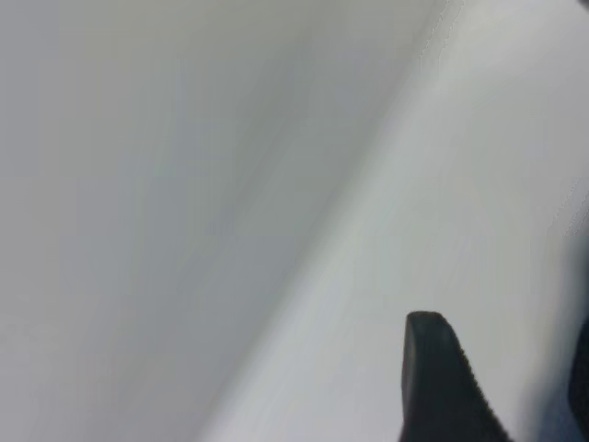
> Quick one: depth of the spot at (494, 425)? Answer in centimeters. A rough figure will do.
About 8 centimeters.
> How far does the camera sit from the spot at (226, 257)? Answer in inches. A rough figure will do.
About 16 inches.
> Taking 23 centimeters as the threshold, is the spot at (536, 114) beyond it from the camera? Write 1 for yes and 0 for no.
1
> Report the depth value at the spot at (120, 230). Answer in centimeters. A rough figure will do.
About 35 centimeters.
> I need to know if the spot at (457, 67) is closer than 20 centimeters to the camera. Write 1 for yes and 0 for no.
0
